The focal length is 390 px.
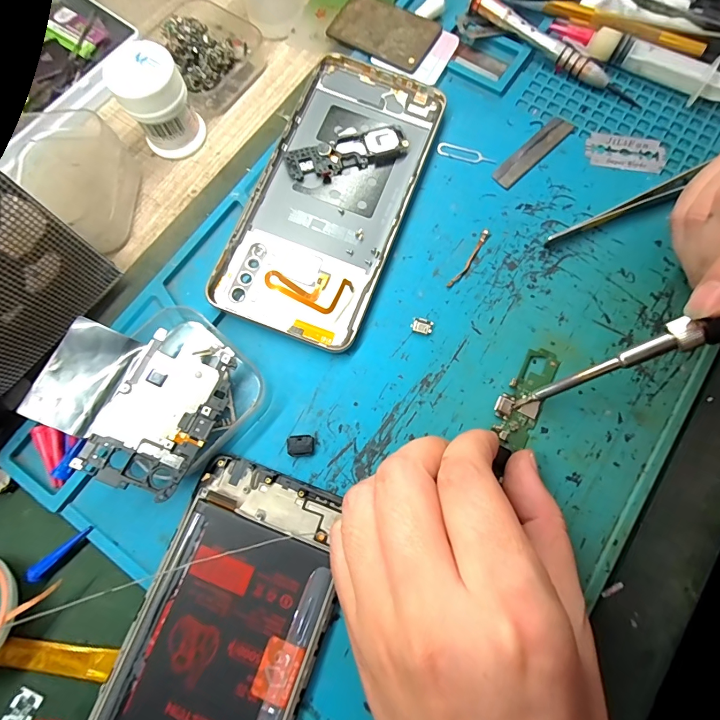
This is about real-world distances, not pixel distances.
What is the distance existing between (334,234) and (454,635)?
0.575ft

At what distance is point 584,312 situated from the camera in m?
0.19

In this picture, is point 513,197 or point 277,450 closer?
point 277,450

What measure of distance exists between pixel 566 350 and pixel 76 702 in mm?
261

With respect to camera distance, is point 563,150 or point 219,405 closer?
point 219,405

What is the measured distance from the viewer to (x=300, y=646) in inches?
5.98

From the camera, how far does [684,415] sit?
7.01 inches

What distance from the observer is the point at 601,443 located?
17.6 cm

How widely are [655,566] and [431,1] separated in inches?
12.82

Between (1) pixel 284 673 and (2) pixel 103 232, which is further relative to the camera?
(2) pixel 103 232

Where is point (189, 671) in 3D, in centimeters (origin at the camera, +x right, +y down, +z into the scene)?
(-6.6, 12.0, 14.9)

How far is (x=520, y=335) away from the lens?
0.624ft

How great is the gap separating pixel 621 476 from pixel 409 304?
12.4cm

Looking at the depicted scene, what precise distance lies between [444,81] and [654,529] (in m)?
0.26

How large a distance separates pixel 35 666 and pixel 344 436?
0.16m

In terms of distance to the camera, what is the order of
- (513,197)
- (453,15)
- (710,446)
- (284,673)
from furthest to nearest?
(453,15)
(513,197)
(710,446)
(284,673)

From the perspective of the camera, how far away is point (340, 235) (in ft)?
0.66

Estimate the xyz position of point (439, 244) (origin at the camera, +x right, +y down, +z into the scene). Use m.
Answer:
(0.042, -0.061, 0.204)

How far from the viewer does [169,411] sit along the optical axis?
16.7 cm

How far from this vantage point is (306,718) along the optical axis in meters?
0.15

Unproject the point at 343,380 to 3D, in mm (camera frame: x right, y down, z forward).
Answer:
(-8, 10, 187)

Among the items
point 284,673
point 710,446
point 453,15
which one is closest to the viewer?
point 284,673

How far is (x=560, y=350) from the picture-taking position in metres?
0.19
